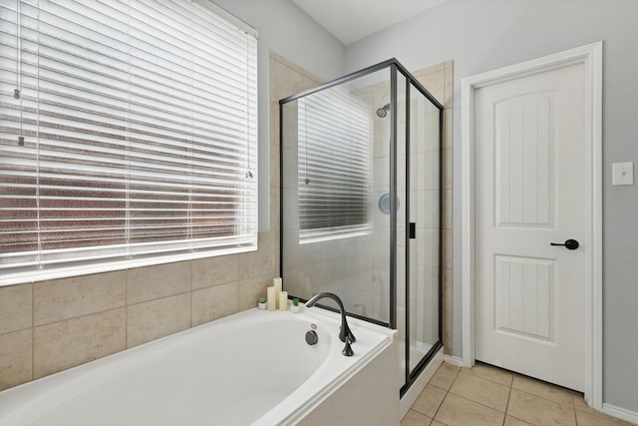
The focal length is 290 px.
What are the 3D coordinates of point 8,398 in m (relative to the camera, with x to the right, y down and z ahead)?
(-1.06, 0.64, 1.00)

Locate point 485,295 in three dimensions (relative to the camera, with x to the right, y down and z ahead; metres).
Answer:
(1.20, 0.60, 2.11)

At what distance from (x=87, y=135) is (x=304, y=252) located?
1294 mm

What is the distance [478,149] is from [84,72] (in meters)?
2.32

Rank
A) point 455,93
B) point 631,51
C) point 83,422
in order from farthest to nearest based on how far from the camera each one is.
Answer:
1. point 455,93
2. point 631,51
3. point 83,422

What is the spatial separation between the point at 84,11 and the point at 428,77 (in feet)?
7.00

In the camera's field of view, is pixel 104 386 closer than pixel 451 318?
Yes

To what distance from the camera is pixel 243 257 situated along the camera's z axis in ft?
5.97

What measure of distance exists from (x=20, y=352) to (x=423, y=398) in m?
1.98

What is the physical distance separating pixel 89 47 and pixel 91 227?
76cm

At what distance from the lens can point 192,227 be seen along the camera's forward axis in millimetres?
1601

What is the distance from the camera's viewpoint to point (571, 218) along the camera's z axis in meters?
1.80

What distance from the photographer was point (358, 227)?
1.73m

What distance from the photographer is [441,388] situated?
1.89 meters

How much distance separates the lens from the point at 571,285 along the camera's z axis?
181 centimetres

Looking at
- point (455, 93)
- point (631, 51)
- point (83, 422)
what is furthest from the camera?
point (455, 93)

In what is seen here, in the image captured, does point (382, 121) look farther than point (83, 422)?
Yes

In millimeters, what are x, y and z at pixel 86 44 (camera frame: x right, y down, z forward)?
(-975, -706, 1225)

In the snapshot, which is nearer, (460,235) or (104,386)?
(104,386)

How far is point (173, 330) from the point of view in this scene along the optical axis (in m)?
1.49

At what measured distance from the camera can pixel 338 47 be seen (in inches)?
105

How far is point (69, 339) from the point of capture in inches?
46.2

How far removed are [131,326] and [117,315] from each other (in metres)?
0.09
